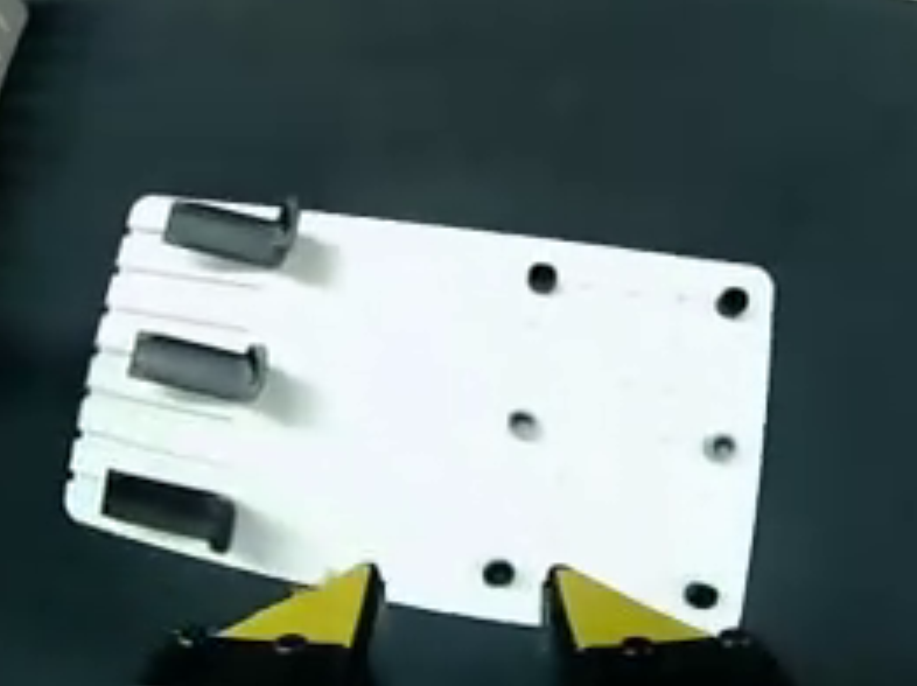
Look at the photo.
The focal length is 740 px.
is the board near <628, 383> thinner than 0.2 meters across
Yes.
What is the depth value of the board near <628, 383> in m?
0.292 meters.
